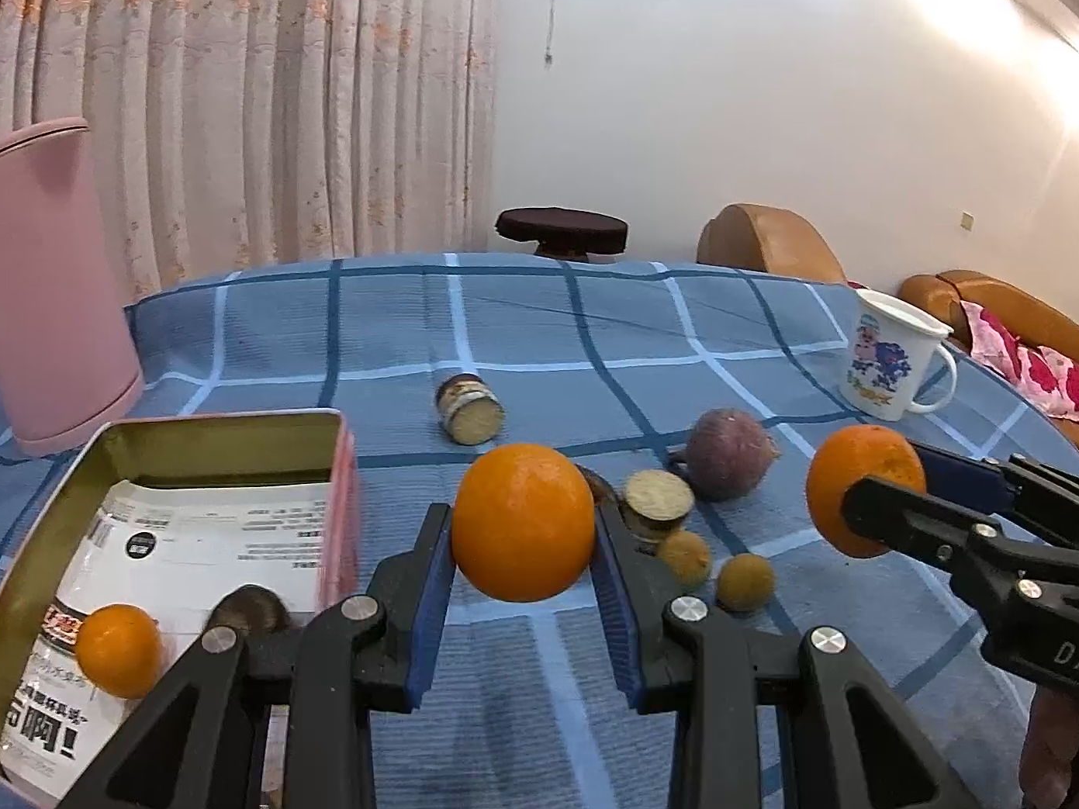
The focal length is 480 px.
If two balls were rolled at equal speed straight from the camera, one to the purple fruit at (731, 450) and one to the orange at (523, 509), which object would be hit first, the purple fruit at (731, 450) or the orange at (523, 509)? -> The orange
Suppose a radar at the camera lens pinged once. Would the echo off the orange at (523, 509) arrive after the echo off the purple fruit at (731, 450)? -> No
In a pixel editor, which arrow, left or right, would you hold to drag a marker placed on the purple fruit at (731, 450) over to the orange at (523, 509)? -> Left
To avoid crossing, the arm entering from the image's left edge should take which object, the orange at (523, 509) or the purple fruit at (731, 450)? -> The orange
